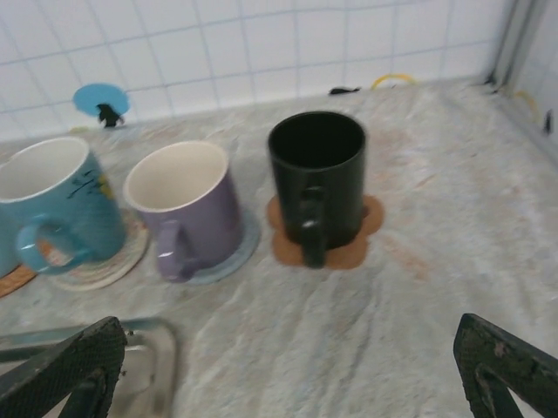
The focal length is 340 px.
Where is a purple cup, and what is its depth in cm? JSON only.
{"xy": [187, 209], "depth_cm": 25.2}
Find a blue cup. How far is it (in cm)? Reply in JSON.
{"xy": [52, 209], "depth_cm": 26.5}
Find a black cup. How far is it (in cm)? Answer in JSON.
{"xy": [318, 178], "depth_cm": 24.8}
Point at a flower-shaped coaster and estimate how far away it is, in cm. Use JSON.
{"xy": [353, 248], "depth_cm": 31.0}
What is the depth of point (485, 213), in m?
0.33
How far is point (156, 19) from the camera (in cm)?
46.9
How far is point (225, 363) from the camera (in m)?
0.26
